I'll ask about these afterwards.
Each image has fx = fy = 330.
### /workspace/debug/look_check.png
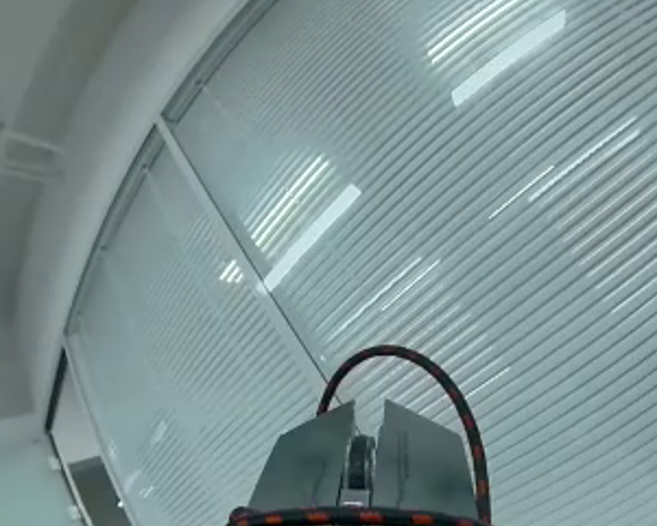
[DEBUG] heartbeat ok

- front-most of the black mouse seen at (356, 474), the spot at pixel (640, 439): the black mouse seen at (356, 474)
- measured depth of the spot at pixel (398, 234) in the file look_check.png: 25.2 in
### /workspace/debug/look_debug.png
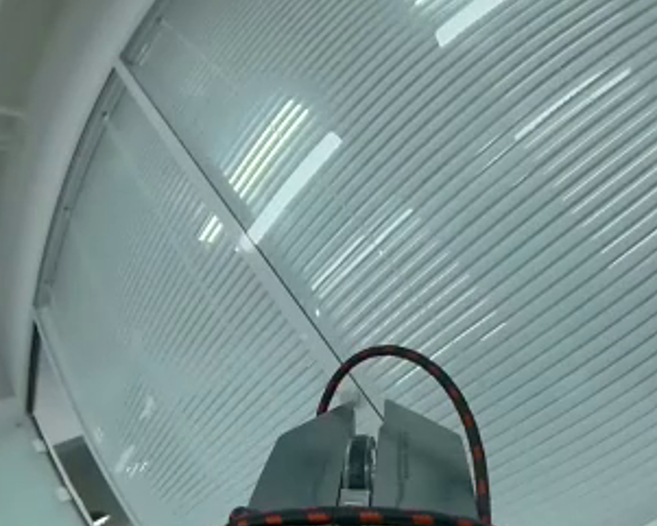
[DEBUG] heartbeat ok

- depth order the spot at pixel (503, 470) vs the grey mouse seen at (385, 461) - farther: the spot at pixel (503, 470)
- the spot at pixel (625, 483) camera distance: 11.7 in
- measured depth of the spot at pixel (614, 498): 11.7 in
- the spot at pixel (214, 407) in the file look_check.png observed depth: 32.2 in
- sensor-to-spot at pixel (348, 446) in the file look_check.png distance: 4.0 in
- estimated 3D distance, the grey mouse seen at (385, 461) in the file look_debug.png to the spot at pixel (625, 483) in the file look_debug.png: 20.4 in
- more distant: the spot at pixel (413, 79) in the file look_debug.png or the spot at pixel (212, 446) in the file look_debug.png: the spot at pixel (212, 446) in the file look_debug.png
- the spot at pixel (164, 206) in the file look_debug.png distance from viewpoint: 33.3 in
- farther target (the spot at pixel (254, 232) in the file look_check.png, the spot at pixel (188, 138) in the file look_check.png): the spot at pixel (188, 138) in the file look_check.png
